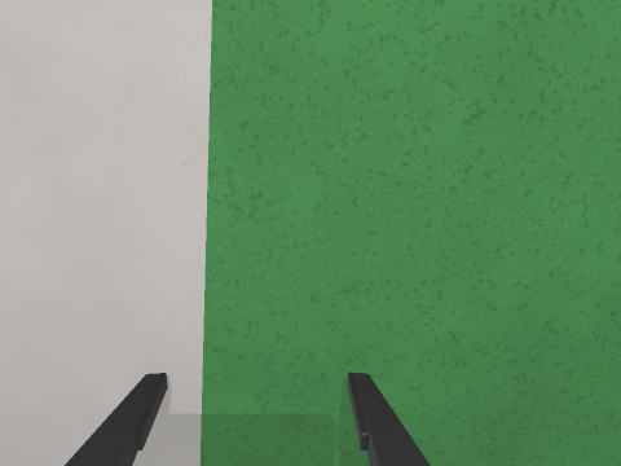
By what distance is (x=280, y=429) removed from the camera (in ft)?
0.552

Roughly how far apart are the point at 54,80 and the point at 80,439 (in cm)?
13.7

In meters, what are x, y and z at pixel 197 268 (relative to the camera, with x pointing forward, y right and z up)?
(0.145, -0.040, -0.013)

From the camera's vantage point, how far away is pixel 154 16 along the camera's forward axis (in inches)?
4.76

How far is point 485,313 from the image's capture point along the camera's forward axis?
0.519 ft

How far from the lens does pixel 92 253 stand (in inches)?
5.55

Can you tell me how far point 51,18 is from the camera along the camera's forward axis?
0.119 metres

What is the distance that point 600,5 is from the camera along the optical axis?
0.129m

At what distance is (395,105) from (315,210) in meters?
0.041

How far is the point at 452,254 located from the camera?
15.0cm

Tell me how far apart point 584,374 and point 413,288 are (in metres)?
0.078

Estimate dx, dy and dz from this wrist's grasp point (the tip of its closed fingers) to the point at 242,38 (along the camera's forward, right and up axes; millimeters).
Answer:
(-29, -1, 111)

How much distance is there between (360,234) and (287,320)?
41 millimetres

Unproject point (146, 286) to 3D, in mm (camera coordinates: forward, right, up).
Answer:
(146, -58, -19)

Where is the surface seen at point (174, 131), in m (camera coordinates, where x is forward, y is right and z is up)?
(0.131, -0.043, 0.032)

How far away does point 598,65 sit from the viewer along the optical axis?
0.135 meters

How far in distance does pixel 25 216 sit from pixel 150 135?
0.052 meters

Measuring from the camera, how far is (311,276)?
0.149m

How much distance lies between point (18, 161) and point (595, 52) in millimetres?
183
